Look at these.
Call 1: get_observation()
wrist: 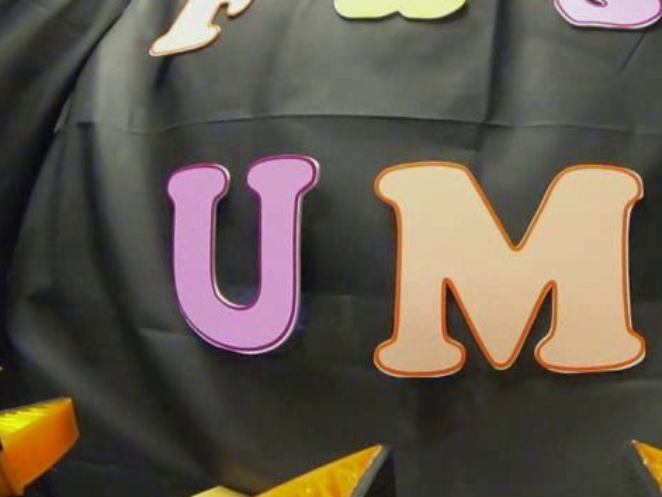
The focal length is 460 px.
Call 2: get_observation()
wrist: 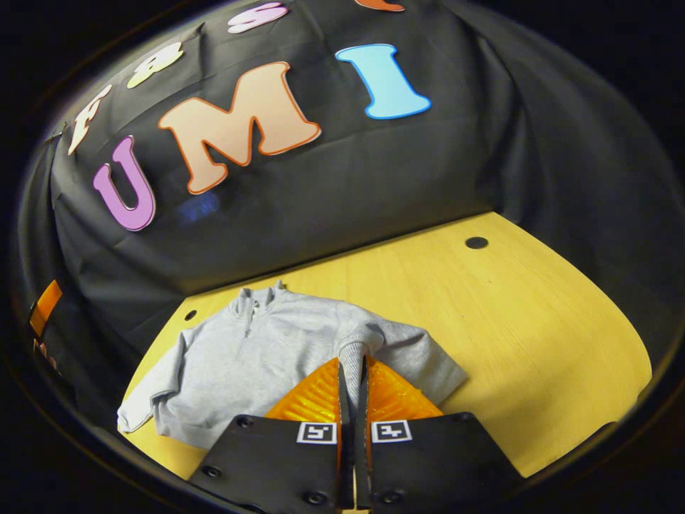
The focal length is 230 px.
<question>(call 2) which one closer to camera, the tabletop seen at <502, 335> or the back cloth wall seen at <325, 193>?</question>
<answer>the tabletop</answer>
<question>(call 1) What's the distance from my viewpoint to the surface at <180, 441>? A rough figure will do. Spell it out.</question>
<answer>twenty-six inches</answer>
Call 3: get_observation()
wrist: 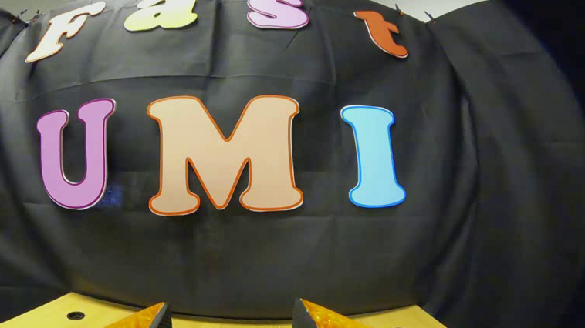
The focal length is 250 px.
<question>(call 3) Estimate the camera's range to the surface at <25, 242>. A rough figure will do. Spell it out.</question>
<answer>thirteen inches</answer>
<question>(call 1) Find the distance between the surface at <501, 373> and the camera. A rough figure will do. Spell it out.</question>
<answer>twenty-two inches</answer>
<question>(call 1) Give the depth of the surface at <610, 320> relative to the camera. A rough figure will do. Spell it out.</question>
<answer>twenty inches</answer>
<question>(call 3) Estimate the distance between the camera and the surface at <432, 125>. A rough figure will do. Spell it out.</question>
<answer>twenty-eight inches</answer>
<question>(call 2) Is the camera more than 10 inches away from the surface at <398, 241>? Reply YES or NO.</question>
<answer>YES</answer>
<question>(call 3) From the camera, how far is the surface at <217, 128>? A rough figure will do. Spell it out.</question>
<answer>twenty-two inches</answer>
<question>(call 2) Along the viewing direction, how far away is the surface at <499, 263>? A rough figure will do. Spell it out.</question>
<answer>fifteen inches</answer>
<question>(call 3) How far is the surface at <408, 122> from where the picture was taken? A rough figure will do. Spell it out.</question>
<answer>twenty-seven inches</answer>
